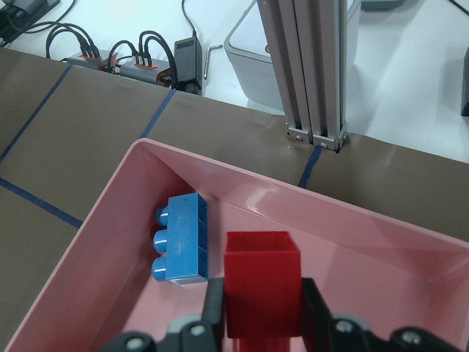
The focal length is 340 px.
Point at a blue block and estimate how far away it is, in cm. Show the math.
Pixel: (183, 243)
Endpoints: (154, 238), (207, 238)
Size in the image = 207 - 154 = 53 px
Actual size ~ 6.0 cm
Distance = focal length * actual size / size in the image = 340 * 6.0 / 53 = 38.5 cm
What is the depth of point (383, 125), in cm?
46.2
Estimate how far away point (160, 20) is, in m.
0.71
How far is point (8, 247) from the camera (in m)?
0.48
